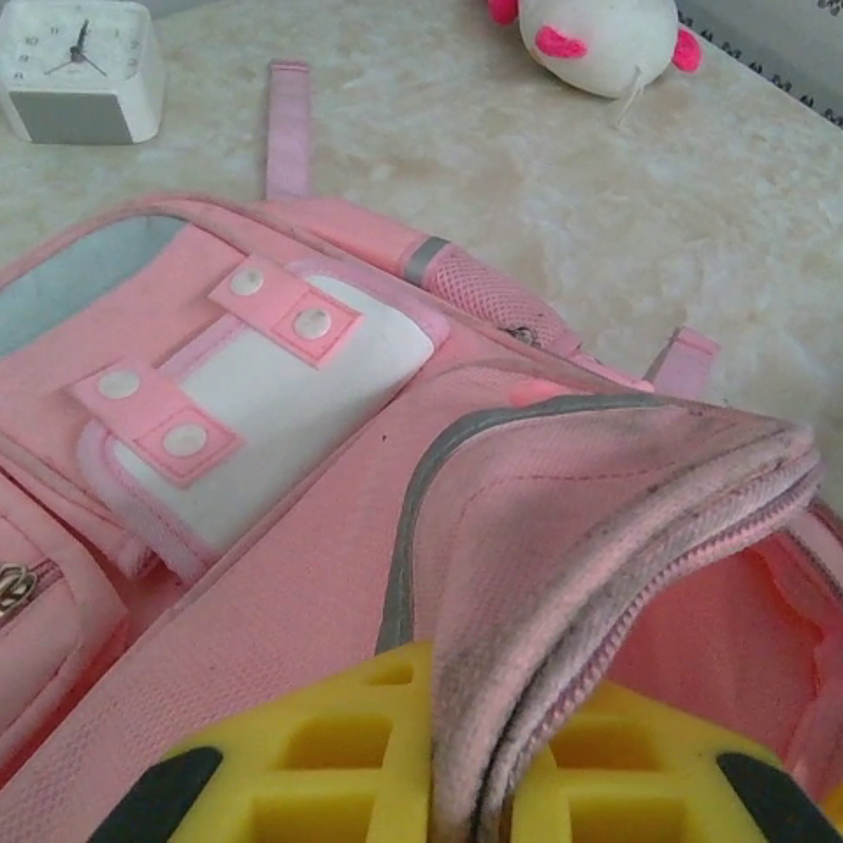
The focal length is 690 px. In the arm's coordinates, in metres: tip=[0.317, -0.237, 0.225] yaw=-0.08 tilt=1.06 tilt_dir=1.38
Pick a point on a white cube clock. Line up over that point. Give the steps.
White cube clock: at (72, 69)
Where the gripper would land: (468, 679)
Offset right in the image ≈ -0.205 m
Offset up in the image ≈ 0.368 m
Image right, in the arm's axes = (cos(yaw), sin(yaw)) = (cos(-0.08), sin(-0.08)) = (0.997, -0.080)
Image up, in the arm's axes = (-sin(yaw), cos(yaw)) = (0.080, 0.997)
Move = offset right × image right + offset up × image up = -0.205 × (0.997, -0.080) + 0.368 × (0.080, 0.997) = (-0.175, 0.383) m
Target = tip + move = (0.317, -0.237) + (-0.175, 0.383) = (0.142, 0.146) m
Length of the move = √((-0.175)² + 0.383²) = 0.421 m
Lined up before the move (within 0.02 m)? 0.421 ≥ 0.02, so no
